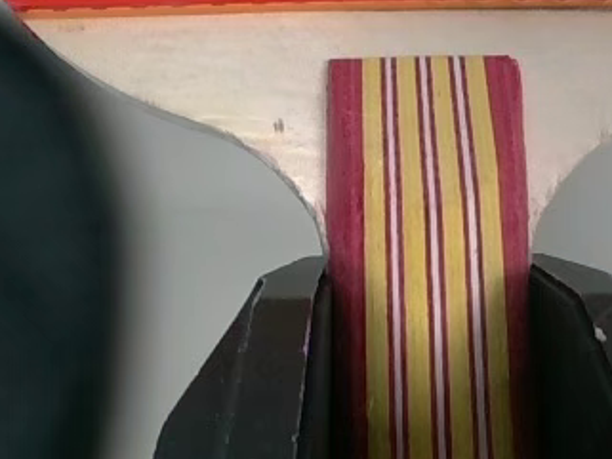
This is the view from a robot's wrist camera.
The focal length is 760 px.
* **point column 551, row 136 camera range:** 3.8 in
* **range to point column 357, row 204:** 3.6 in
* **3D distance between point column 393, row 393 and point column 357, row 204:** 0.9 in
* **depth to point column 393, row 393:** 3.3 in
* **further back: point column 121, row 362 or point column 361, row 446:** Point column 121, row 362
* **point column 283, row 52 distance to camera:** 4.0 in
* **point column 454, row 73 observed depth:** 3.8 in
